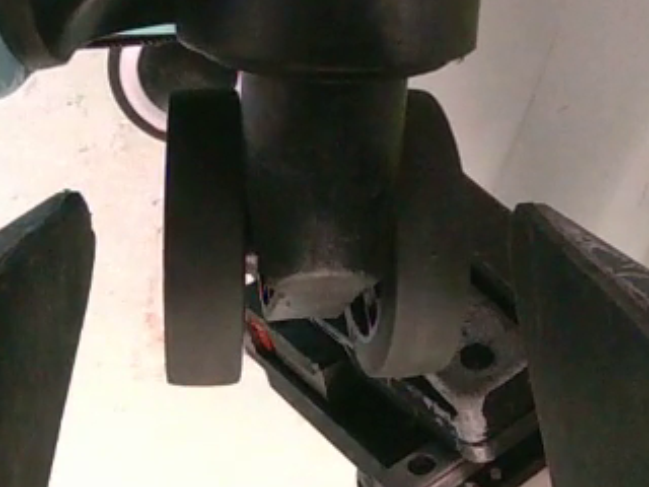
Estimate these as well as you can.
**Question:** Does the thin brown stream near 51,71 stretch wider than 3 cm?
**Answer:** The camera can't see the thin brown stream from here.

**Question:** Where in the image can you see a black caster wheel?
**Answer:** 207,238

